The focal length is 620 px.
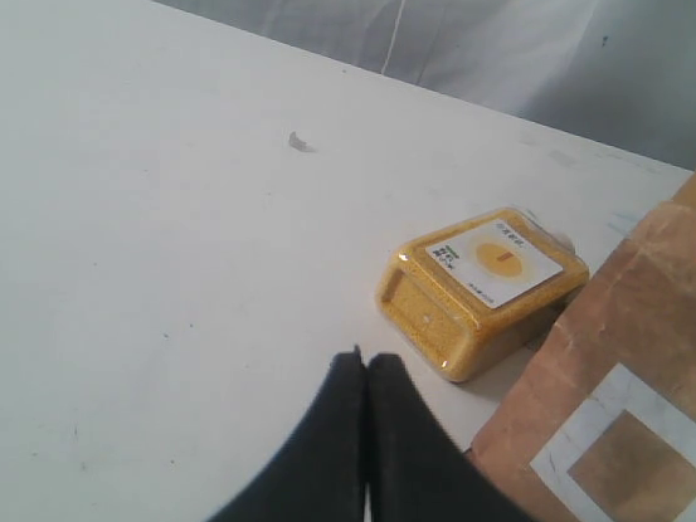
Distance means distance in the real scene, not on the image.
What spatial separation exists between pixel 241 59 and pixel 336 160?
188 millimetres

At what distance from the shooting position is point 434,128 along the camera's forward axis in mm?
655

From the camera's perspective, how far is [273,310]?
38.2 centimetres

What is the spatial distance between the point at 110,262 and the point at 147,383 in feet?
0.298

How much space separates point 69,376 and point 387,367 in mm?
249

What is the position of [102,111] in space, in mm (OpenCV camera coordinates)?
(-195, -119, 495)

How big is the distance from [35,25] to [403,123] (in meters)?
0.358

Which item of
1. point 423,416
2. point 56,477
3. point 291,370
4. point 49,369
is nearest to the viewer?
point 423,416

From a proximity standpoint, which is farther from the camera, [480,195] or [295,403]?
[480,195]

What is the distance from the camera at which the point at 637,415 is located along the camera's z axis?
0.842 feet

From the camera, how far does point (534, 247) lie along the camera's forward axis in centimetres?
42.7

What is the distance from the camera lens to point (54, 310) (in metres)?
0.336

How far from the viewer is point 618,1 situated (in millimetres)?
714

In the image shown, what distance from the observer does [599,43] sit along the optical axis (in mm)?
745

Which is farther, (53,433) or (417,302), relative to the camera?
(417,302)

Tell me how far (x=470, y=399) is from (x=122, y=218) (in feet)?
0.812

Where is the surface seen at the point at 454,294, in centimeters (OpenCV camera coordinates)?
(6.2, 2.0, 36.0)

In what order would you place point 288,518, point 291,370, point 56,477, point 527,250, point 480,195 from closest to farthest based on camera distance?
point 288,518 → point 56,477 → point 291,370 → point 527,250 → point 480,195

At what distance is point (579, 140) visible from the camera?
2.488ft

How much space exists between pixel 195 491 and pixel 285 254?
0.178 meters

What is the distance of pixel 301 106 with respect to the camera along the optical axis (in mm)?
603

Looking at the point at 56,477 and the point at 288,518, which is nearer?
the point at 288,518

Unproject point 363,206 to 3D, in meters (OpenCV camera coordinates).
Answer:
(0.012, -0.044, 0.497)
